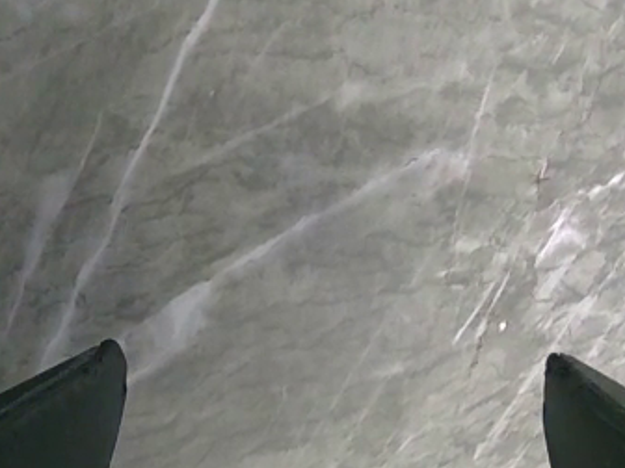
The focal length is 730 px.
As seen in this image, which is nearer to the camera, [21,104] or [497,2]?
[21,104]

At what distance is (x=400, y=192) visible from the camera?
0.658 feet

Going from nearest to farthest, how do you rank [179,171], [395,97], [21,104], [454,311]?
1. [21,104]
2. [179,171]
3. [395,97]
4. [454,311]

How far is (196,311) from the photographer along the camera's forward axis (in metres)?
0.180

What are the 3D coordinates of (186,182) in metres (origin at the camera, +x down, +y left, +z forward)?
(-0.011, 0.028, 0.166)

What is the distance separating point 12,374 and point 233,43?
0.283 feet

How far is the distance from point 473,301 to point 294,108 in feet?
0.326

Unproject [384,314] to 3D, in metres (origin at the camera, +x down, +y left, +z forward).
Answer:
(0.024, -0.021, 0.216)

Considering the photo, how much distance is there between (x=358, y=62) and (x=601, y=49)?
0.299 ft

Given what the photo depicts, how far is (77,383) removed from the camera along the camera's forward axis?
0.418ft

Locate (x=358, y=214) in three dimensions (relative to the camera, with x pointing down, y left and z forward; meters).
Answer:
(-0.005, -0.012, 0.196)

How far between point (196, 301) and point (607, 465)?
0.345 feet

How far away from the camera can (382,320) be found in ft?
0.710

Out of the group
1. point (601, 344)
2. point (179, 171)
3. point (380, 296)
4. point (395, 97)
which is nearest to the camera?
point (179, 171)

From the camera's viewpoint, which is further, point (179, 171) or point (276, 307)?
point (276, 307)

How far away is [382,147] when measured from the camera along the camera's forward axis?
0.191m

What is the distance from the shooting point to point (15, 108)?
0.464ft

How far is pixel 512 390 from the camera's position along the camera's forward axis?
269 millimetres

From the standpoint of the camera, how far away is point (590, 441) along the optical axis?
112mm

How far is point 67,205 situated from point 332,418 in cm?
10.8

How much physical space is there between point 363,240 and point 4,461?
0.117 metres

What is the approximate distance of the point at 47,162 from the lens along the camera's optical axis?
0.148 m

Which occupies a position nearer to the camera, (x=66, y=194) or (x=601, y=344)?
(x=66, y=194)
